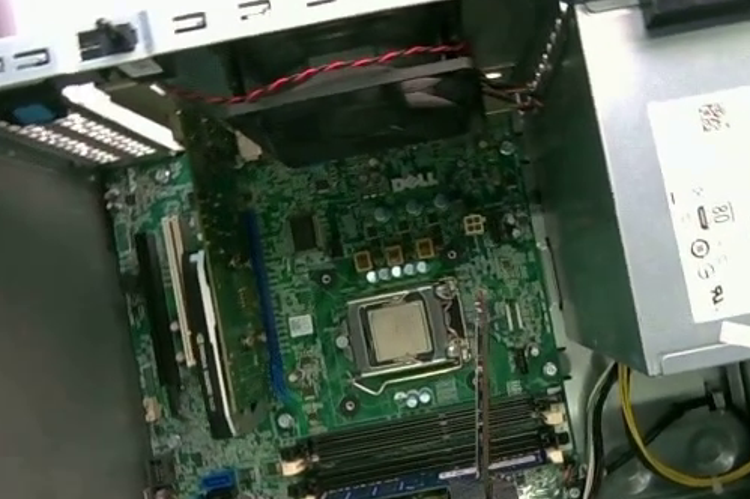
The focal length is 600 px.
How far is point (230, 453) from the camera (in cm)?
34.6
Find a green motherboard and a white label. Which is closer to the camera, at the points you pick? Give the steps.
Green motherboard: at (322, 305), depth ~ 34.9 cm
White label: at (716, 140), depth ~ 21.0 cm
Compare the depths: 21.0 < 34.9
Closer to the camera: white label
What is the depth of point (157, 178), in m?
0.351
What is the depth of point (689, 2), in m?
0.201
